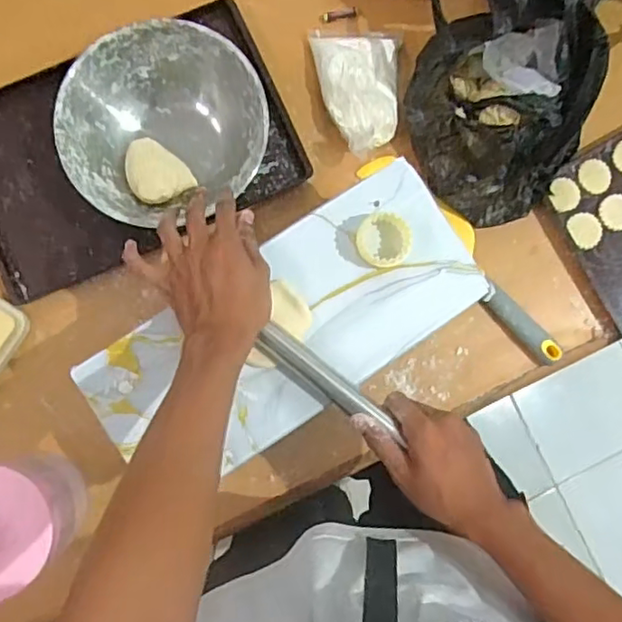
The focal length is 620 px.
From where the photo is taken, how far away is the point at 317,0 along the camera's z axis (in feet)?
2.489

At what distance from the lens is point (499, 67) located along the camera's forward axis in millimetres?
678

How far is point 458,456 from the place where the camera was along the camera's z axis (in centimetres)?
51.3

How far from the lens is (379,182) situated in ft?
1.957

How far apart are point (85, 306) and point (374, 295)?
0.348m

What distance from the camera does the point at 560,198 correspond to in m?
0.732

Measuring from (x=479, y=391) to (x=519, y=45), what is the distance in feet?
1.282

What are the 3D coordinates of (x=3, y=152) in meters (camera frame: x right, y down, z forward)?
(-0.363, -0.187, 0.727)

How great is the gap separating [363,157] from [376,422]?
1.140 feet

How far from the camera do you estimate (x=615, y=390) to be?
4.835 ft

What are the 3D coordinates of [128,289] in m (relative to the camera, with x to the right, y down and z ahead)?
(-0.213, -0.025, 0.720)

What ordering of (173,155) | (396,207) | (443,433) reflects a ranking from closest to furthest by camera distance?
(443,433) < (396,207) < (173,155)

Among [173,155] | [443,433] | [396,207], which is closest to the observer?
[443,433]

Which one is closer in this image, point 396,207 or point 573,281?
point 396,207

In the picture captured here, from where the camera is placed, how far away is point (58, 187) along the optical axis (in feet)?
2.352

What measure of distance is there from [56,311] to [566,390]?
1.205m

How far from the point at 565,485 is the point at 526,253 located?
37.52 inches

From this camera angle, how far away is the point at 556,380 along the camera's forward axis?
1467 mm

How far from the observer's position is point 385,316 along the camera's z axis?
1.906ft

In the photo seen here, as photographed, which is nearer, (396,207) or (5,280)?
(396,207)

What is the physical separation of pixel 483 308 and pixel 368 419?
25.4cm

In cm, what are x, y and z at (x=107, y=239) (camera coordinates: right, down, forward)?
(-23.5, -8.3, 71.2)

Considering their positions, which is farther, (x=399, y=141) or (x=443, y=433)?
(x=399, y=141)
